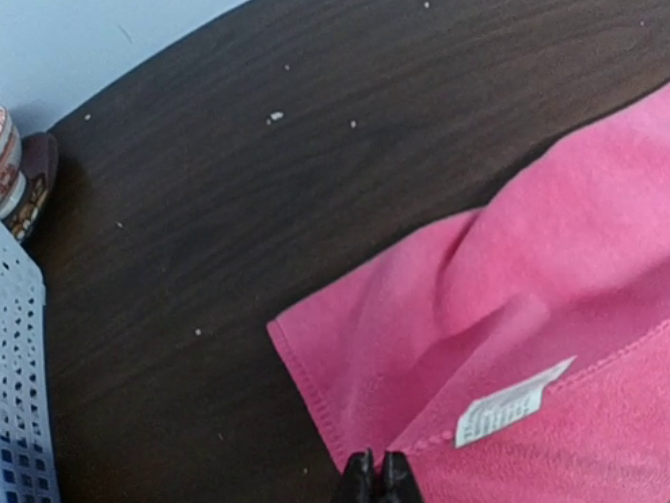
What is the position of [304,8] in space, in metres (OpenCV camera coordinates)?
(-0.028, -0.196, 0.335)

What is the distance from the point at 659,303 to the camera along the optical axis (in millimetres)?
154

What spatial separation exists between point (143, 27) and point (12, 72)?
0.136 meters

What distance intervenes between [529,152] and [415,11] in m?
0.151

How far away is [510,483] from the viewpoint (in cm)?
14.7

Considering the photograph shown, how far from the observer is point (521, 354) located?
162 millimetres

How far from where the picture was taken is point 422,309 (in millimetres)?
186

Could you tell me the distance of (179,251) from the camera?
0.839 feet

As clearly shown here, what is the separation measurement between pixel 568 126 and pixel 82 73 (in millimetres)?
412

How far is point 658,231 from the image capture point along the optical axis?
0.547 feet

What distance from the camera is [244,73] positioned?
0.315 metres

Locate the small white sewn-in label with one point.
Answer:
(513, 401)

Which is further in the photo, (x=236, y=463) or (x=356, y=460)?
(x=236, y=463)

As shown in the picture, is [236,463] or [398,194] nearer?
[236,463]

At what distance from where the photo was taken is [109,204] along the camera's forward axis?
0.978 ft

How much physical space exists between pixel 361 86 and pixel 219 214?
0.117 meters

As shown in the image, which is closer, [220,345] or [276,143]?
[220,345]

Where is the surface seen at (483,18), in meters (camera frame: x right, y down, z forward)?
(0.099, -0.158, 0.270)
